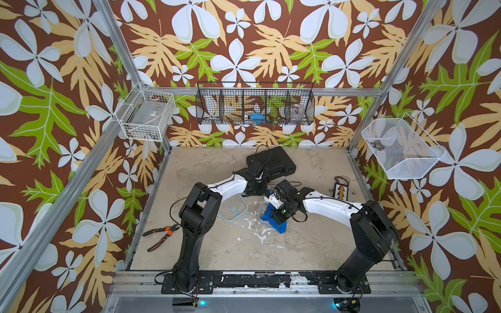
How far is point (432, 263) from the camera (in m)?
0.699
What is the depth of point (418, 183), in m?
0.756
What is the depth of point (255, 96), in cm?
95.2
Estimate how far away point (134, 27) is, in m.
0.757
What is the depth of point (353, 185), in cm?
105.6
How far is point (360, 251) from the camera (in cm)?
50.0
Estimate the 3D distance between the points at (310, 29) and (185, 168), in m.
0.910
